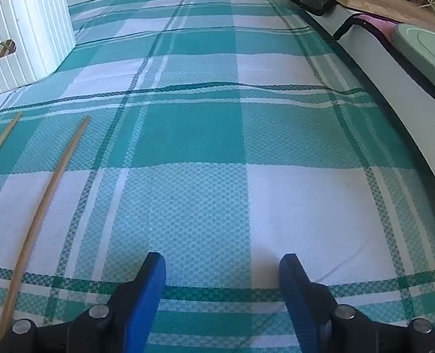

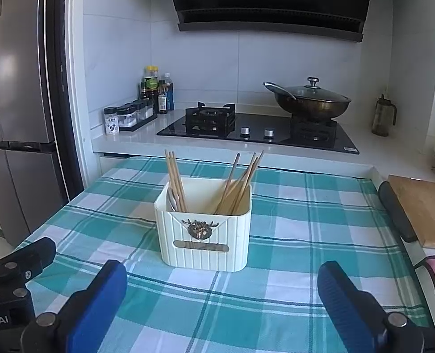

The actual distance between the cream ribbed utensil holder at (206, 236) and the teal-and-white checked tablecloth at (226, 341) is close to 0.171 m.
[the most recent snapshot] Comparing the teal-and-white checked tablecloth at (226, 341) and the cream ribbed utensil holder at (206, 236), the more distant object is the cream ribbed utensil holder.
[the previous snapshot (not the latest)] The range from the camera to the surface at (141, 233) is 0.136 m.
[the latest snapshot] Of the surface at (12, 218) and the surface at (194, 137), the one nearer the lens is the surface at (194, 137).
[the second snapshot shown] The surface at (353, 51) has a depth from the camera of 1.117 m.
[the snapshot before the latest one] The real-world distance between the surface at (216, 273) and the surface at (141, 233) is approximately 0.044 m.
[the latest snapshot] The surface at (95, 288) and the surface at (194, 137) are 0.909 m apart.
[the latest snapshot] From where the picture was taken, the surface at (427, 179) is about 0.681 m away.
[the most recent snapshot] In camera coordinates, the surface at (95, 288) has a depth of 0.095 m.
